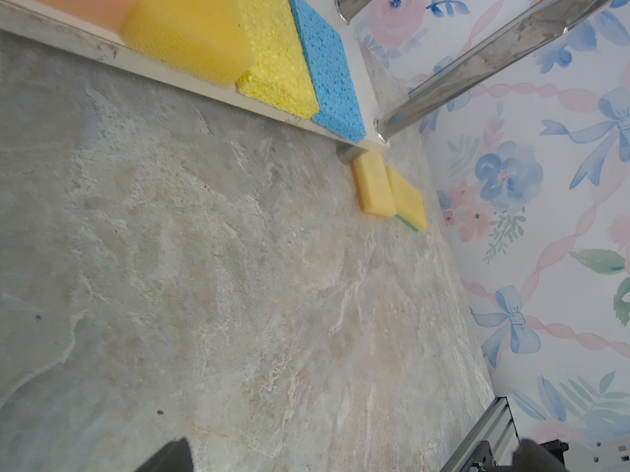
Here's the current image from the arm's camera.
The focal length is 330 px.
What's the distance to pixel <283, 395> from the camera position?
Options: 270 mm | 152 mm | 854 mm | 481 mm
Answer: 270 mm
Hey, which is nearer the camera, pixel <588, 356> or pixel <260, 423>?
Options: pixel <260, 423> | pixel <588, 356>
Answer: pixel <260, 423>
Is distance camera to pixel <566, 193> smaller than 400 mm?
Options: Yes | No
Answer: No
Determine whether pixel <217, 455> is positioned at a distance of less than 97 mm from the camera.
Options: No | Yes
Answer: No
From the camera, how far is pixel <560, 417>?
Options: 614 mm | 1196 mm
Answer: 614 mm
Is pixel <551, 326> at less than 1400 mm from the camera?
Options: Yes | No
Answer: Yes
